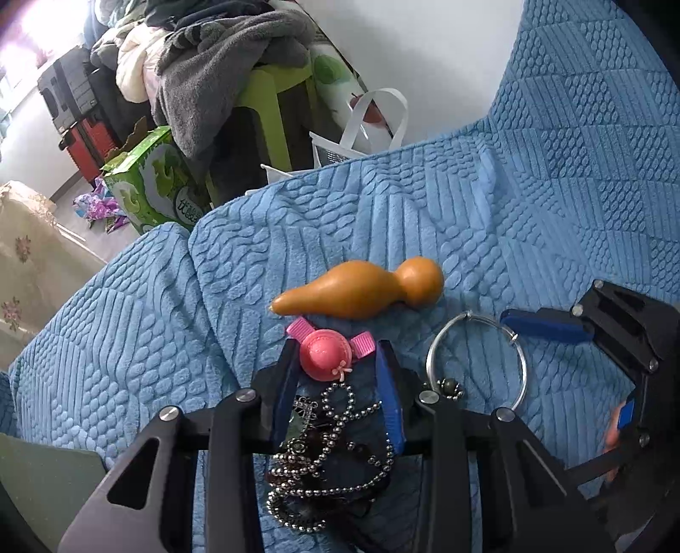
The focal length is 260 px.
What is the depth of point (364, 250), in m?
0.158
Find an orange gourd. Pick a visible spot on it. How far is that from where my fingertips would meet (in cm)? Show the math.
Where the fingertips would meet: pixel (336, 349), depth ≈ 13.1 cm
Orange gourd: pixel (357, 289), depth ≈ 12.0 cm
Forward = object depth - fingertip depth = 12.0 - 13.1 = -1.1 cm
Right of the fingertips ≈ 1.0 cm
Down from the fingertips ≈ -3.1 cm
Distance = √(forward² + right² + down²) = √((-1.1)² + 1.0² + (-3.1)²) = 3.4 cm
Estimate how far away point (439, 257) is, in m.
0.156
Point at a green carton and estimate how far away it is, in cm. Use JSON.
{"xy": [152, 183], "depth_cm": 43.3}
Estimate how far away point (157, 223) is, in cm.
48.6
